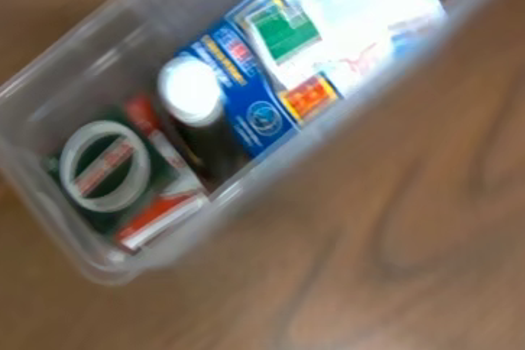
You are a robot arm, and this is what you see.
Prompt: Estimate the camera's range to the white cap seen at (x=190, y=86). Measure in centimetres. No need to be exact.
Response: 24

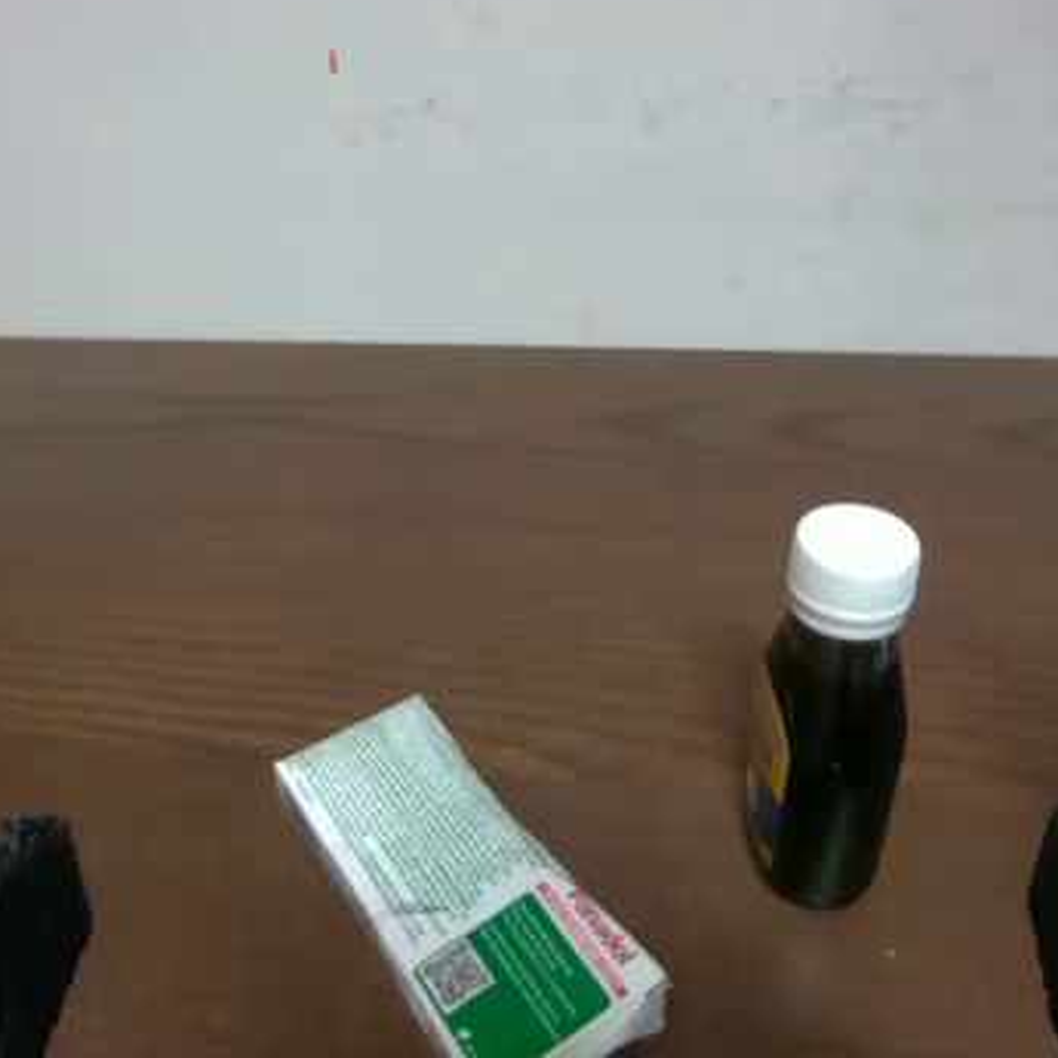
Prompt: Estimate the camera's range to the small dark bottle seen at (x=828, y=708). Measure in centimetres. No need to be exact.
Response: 24

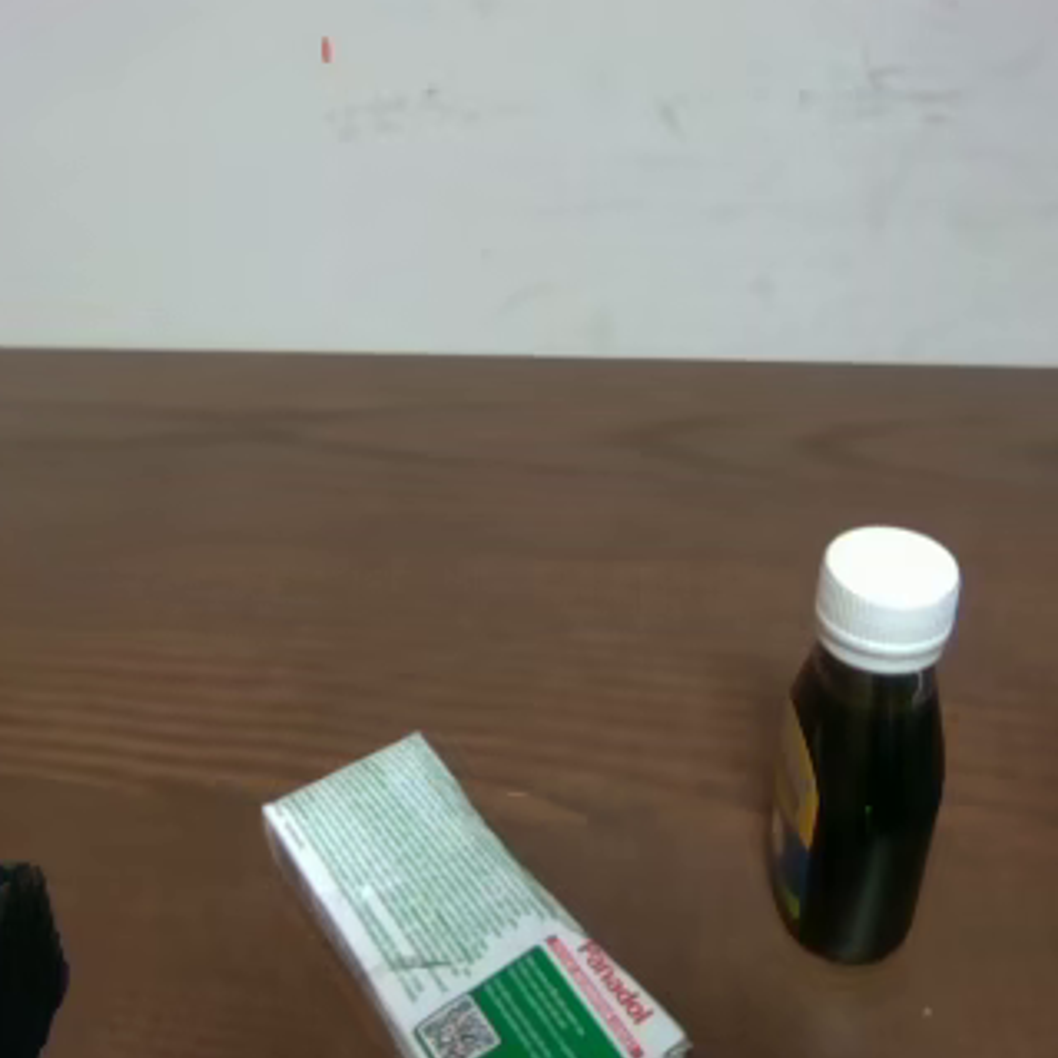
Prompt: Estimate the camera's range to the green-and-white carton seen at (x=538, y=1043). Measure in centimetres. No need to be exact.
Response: 23

